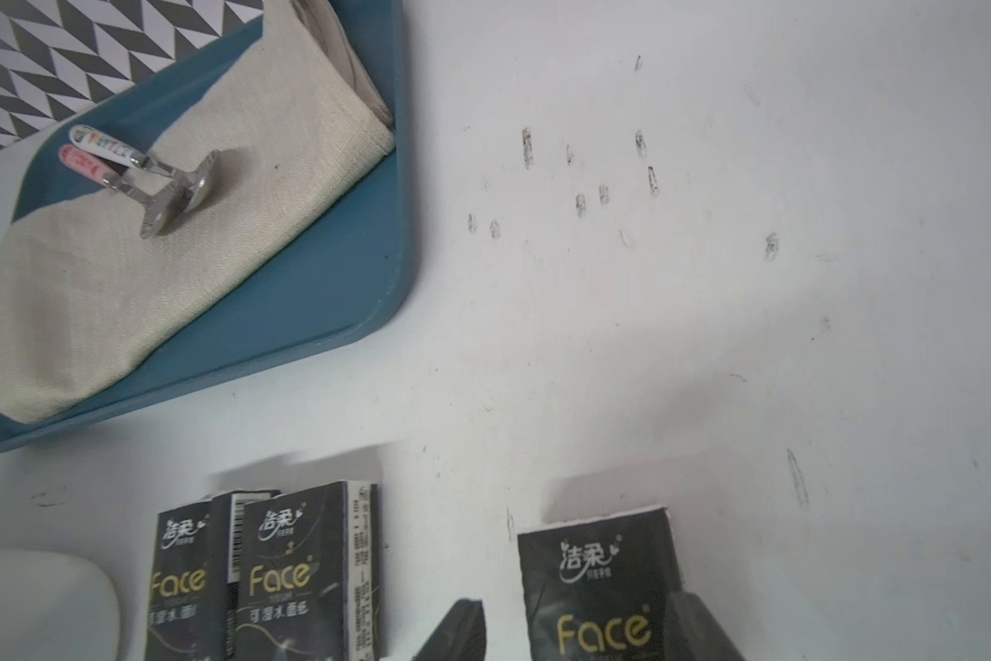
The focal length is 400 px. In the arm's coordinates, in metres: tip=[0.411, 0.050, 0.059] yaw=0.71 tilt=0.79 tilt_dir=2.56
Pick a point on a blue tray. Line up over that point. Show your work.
Blue tray: at (331, 288)
Where the gripper would land: (581, 580)
Offset right in the picture ≈ -0.114 m
Offset up in the picture ≈ 0.111 m
Picture right, in the arm's axes = (cos(yaw), sin(yaw)) = (cos(0.71), sin(0.71)) = (0.758, 0.652)
Picture up, in the arm's axes = (-sin(yaw), cos(yaw)) = (-0.652, 0.758)
Move = offset right * picture right + offset up * picture up = -0.114 * (0.758, 0.652) + 0.111 * (-0.652, 0.758) = (-0.159, 0.010) m
Target = tip + move = (0.411, 0.050) + (-0.159, 0.010) = (0.252, 0.060) m
Distance to move = sqrt((-0.159)^2 + 0.010^2) = 0.159 m
Already lined up (within 0.02 m)? 0.159 >= 0.02, so no
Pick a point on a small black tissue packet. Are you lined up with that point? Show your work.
Small black tissue packet: at (306, 611)
Where the gripper would land: (581, 580)
Offset right in the picture ≈ -0.091 m
Offset up in the picture ≈ -0.012 m
Picture right, in the arm's axes = (cos(yaw), sin(yaw)) = (cos(0.71), sin(0.71)) = (0.758, 0.652)
Picture up, in the arm's axes = (-sin(yaw), cos(yaw)) = (-0.652, 0.758)
Move = offset right * picture right + offset up * picture up = -0.091 * (0.758, 0.652) + (-0.012) * (-0.652, 0.758) = (-0.061, -0.068) m
Target = tip + move = (0.411, 0.050) + (-0.061, -0.068) = (0.350, -0.018) m
Distance to move = sqrt((-0.061)^2 + (-0.068)^2) = 0.091 m
Lined up (within 0.02 m)? 0.091 >= 0.02, so no
